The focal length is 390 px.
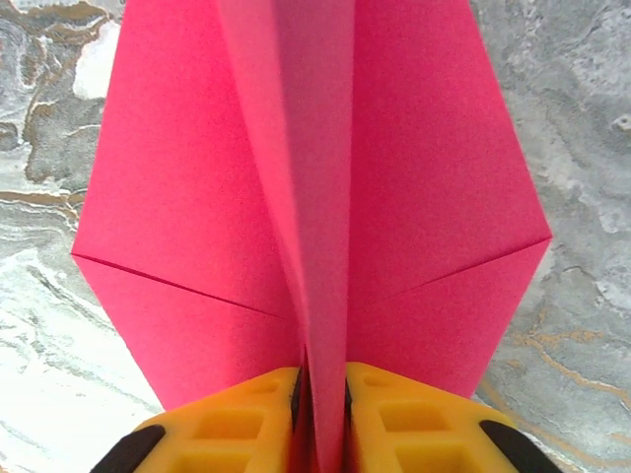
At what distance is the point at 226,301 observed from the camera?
9.1cm

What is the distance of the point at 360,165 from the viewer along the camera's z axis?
83 millimetres

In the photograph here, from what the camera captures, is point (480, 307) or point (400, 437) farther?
point (480, 307)

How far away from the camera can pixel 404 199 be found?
84 mm

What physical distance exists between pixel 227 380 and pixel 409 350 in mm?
45

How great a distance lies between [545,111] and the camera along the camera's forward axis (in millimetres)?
81

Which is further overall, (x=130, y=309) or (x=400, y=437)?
(x=130, y=309)

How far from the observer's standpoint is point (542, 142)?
8.2cm

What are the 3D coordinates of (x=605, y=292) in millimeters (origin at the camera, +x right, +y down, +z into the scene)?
(66, 13, 87)

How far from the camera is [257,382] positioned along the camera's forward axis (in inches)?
3.18

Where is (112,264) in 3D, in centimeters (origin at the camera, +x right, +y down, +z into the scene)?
(-4.8, 0.6, 9.0)

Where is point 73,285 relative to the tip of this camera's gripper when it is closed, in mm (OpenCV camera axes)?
(-62, -23, 2)

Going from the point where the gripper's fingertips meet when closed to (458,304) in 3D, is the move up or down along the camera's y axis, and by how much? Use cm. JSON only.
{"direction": "up", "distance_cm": 2.0}

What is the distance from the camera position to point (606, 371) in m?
0.090

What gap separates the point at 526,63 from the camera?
0.080m

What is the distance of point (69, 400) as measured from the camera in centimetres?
10.1

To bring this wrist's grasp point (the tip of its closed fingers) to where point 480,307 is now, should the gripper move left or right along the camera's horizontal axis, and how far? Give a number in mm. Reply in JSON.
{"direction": "right", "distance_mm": 36}

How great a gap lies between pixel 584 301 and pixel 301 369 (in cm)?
6.7

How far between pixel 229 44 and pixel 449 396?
3.26 inches

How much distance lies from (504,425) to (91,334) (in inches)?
3.75

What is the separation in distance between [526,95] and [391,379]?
67 millimetres

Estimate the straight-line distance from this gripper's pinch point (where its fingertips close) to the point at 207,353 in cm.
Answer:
2.9

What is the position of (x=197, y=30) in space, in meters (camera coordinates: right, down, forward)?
(-0.025, -0.043, 0.080)

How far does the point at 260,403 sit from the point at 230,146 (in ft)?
0.174
